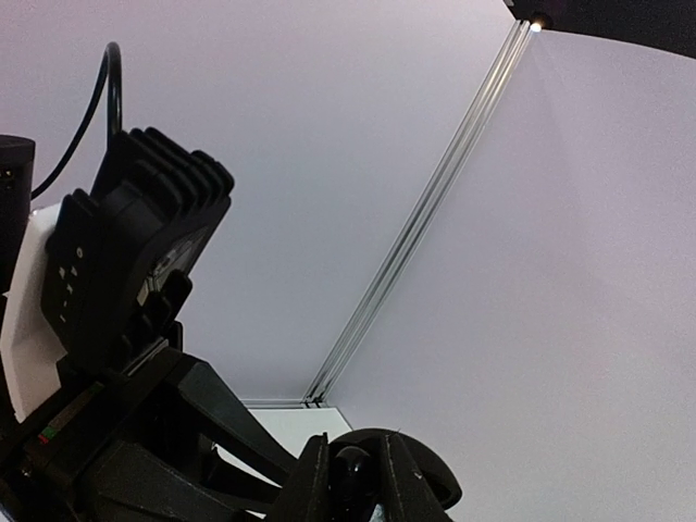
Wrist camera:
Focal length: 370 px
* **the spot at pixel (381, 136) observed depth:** 592 mm
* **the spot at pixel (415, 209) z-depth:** 714 mm
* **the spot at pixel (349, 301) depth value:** 742 mm
